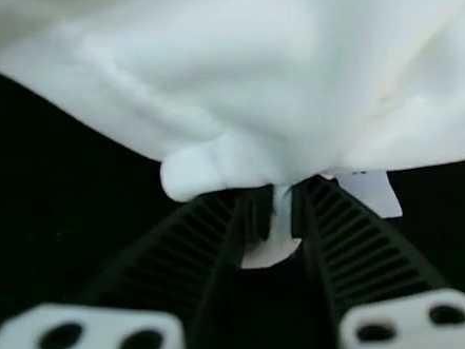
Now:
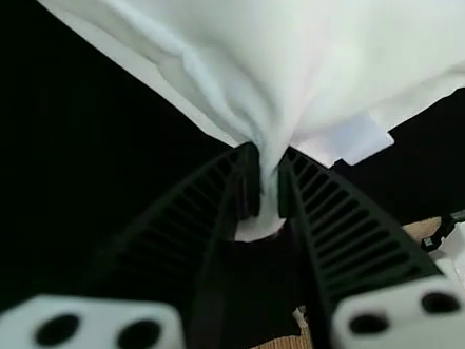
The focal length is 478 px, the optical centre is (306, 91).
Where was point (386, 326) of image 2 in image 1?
on the gripper
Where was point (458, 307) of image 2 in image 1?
on the gripper
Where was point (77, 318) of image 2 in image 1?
on the gripper
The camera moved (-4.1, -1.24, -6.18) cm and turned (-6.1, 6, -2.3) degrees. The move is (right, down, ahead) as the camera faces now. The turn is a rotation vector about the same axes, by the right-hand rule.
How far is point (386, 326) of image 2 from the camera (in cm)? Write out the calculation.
Same point in image 1: it moves with the camera, so can't triangulate
Estimated depth ≈ 8.5 cm
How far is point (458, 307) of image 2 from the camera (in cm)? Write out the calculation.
Same point in image 1: it moves with the camera, so can't triangulate
Estimated depth ≈ 8.9 cm
